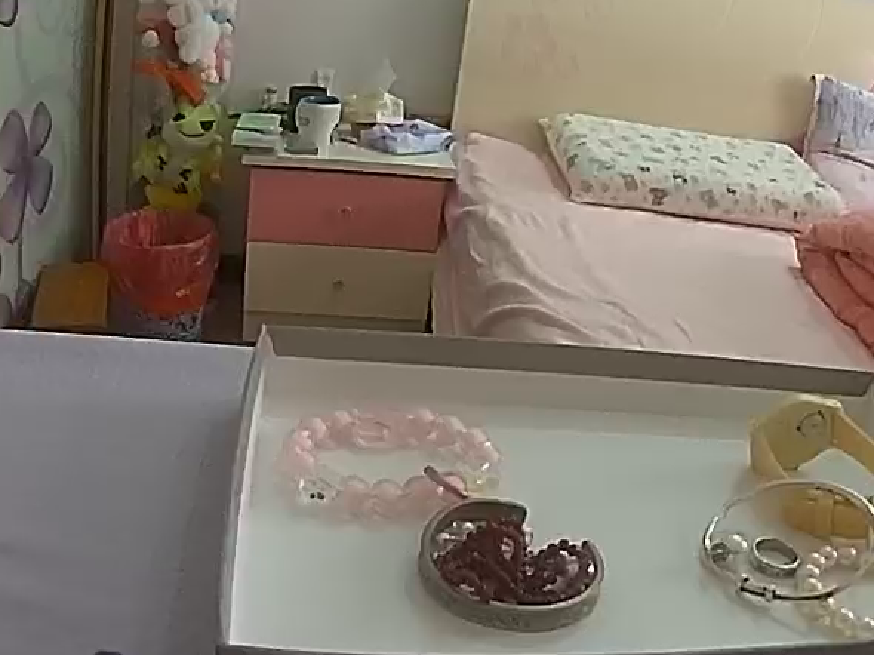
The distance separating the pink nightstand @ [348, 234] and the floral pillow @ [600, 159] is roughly 57.6 cm.
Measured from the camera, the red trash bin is 178.0 cm away.
